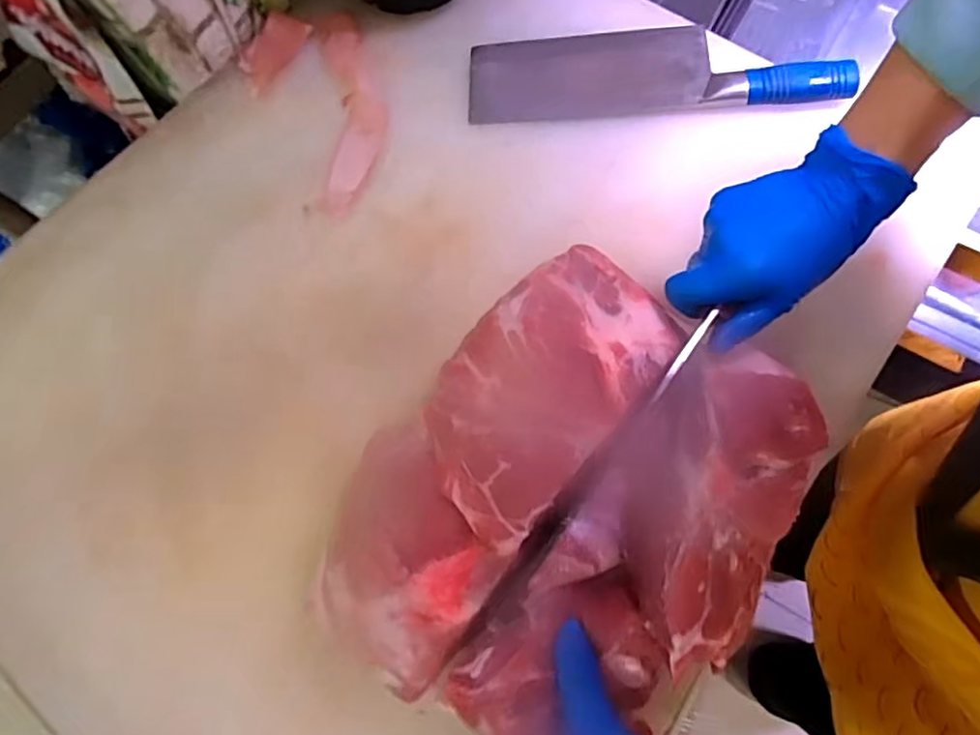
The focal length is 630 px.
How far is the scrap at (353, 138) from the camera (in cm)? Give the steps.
Opposite edges: (271, 15), (368, 180)
Actual size ≈ 16.6 cm
Size in the image = sqrt((368 - 271)^2 + (180 - 15)^2) = 191 px
Distance = focal length * actual size / size in the image = 630 * 16.6 / 191 = 54.8 cm
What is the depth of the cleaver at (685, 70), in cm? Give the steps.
Opposite edges: (468, 88), (853, 60)
Actual size ≈ 32.4 cm
Size in the image = sqrt((853 - 468)^2 + (88 - 60)^2) = 386 px
Distance = focal length * actual size / size in the image = 630 * 32.4 / 386 = 52.9 cm
